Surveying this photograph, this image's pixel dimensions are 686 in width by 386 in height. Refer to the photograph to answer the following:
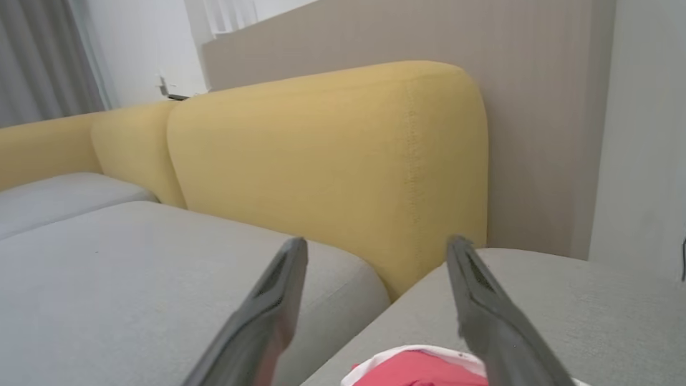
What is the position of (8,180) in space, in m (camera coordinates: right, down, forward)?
(-1.870, -0.072, 2.059)

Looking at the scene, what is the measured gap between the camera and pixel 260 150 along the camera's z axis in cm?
91.6

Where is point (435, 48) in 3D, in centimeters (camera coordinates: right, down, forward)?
(22.2, -34.6, 84.6)

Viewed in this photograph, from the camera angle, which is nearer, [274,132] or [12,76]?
[274,132]

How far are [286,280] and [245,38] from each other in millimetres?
1464

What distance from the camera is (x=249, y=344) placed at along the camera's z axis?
0.224 feet

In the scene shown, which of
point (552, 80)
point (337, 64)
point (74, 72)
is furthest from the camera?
point (74, 72)

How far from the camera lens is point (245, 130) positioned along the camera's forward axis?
94.7cm

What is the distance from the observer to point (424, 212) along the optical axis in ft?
2.10

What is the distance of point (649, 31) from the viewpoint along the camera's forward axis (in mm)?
767

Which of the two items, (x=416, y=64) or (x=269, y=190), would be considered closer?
(x=416, y=64)

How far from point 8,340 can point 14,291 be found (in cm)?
19.5

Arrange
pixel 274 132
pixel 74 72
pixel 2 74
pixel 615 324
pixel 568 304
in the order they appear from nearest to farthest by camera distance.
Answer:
pixel 615 324, pixel 568 304, pixel 274 132, pixel 2 74, pixel 74 72

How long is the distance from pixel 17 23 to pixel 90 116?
111.1 cm

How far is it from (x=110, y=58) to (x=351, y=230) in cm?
258.6

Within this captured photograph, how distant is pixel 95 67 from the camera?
286.4cm

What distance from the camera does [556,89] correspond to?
679 mm

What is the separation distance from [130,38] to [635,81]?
7.973 ft

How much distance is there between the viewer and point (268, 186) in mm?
931

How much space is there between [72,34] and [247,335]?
12.085 feet

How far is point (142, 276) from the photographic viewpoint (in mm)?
656

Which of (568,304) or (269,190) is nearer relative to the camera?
(568,304)

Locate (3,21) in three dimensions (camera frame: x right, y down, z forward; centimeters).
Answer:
(-235.3, -119.6, 258.4)
